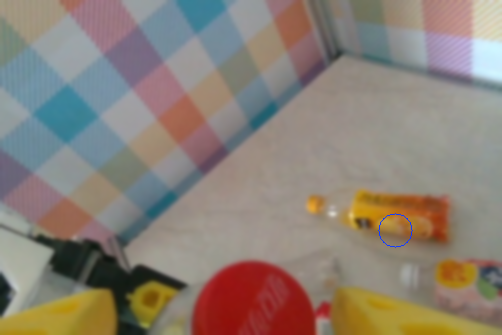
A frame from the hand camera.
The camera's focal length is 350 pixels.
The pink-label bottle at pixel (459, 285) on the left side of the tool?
nope
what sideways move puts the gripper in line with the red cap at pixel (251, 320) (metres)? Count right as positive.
+0.007
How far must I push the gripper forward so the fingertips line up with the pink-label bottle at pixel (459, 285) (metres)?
0.224
